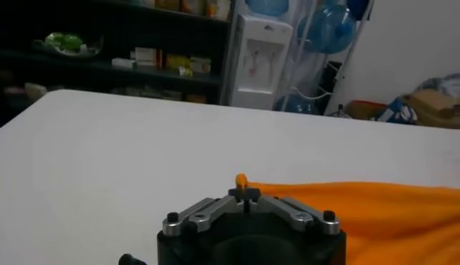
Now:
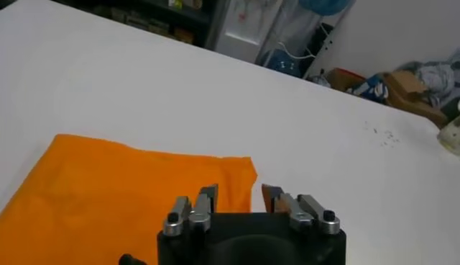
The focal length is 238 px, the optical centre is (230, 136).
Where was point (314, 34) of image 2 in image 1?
[323, 73]
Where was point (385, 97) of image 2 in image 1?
[415, 119]
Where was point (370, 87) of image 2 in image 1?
[395, 112]
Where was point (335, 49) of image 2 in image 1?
[347, 83]
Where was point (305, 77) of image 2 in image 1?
[325, 115]
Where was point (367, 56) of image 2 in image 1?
[382, 83]
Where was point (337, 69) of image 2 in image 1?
[354, 101]
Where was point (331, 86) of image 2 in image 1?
[352, 118]
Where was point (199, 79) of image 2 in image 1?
[245, 142]
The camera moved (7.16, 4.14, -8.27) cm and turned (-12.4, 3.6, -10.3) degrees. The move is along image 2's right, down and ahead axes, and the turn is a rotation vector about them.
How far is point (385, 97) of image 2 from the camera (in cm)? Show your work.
Same point in image 1: (415, 119)
Lens distortion: small
Without the rotation = (415, 119) rotated by (12.4, -3.6, 10.3) degrees = (401, 100)
Disparity in x = 401 - 385 = 16 px
Pixels from centre = 401 - 230 = 171 px
Depth = (focal length * move right - pixels from centre * move ahead) / disparity = (238 * 7.16 - 171 * (-8.27)) / 16 = (1704.08 - (-1414.17)) / 16 = 3118.25 / 16 = 194.9 cm
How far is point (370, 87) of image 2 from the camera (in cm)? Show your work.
Same point in image 1: (395, 112)
Lens distortion: small
Without the rotation = (395, 112) rotated by (12.4, -3.6, 10.3) degrees = (385, 89)
Disparity in x = 385 - 370 = 15 px
Pixels from centre = 385 - 230 = 155 px
Depth = (focal length * move right - pixels from centre * move ahead) / disparity = (238 * 7.16 - 155 * (-8.27)) / 15 = (1704.08 - (-1281.85)) / 15 = 2985.93 / 15 = 199.1 cm
